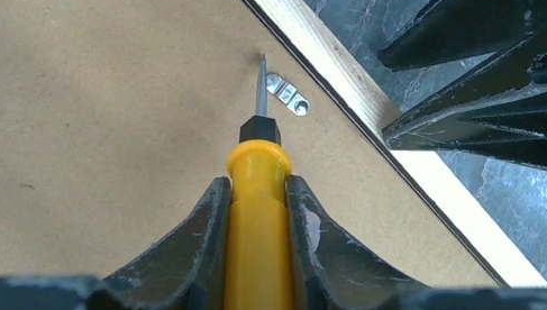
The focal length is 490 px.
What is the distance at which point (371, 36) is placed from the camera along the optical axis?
220 millimetres

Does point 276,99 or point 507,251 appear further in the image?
point 507,251

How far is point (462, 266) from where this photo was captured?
234 millimetres

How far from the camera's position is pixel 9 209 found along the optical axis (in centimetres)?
17.8

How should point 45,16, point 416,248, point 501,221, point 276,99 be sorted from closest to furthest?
point 45,16, point 276,99, point 416,248, point 501,221

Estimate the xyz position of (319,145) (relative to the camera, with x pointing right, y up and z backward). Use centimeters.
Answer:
(1.9, 0.4, -20.8)

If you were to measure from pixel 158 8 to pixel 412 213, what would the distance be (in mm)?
142

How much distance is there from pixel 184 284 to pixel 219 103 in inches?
5.03

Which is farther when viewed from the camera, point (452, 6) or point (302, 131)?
point (302, 131)

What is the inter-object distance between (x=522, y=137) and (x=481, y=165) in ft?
0.22

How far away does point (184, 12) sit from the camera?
18.7cm

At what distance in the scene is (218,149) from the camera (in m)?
0.20

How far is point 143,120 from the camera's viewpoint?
0.19m

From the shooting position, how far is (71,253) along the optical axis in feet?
0.61

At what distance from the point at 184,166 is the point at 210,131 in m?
0.02

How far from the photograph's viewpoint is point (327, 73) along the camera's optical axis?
195mm

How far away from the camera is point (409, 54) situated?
20.6 cm

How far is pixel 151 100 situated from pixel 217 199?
80mm

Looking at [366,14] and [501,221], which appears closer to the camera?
[366,14]

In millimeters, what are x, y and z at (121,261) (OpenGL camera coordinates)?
(-59, -41, -191)

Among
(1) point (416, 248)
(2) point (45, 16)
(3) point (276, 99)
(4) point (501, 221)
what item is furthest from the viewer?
(4) point (501, 221)

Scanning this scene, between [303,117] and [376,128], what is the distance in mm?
31

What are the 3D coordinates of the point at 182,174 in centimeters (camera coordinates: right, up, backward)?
(-3.6, -0.8, -19.4)
